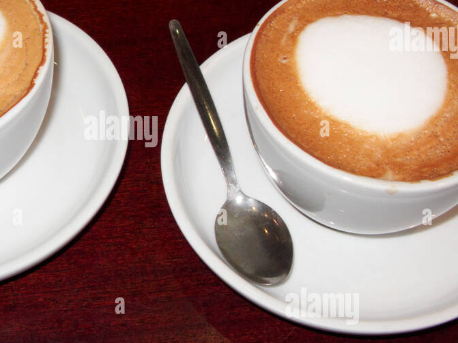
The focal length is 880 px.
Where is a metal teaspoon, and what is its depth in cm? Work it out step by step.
Location: (239, 211)
Opposite edges: (171, 20), (271, 284)
Size in the image = sqrt((271 - 171)^2 + (284 - 20)^2) = 282 px
Physical size: about 11.6 cm
Distance from the camera = focal length * physical size / size in the image = 880 * 11.6 / 282 = 36.2 cm
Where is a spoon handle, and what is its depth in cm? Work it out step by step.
Location: (203, 103)
Opposite edges: (173, 20), (235, 188)
Size in the image = sqrt((235 - 173)^2 + (188 - 20)^2) = 179 px
Physical size: about 7.7 cm
Distance from the camera = focal length * physical size / size in the image = 880 * 7.7 / 179 = 37.9 cm
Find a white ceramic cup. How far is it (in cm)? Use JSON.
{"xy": [360, 190], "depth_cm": 31.9}
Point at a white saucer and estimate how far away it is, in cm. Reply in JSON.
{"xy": [345, 258], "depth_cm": 36.2}
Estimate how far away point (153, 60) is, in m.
0.439
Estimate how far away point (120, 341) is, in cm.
35.9
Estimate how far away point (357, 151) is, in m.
0.331
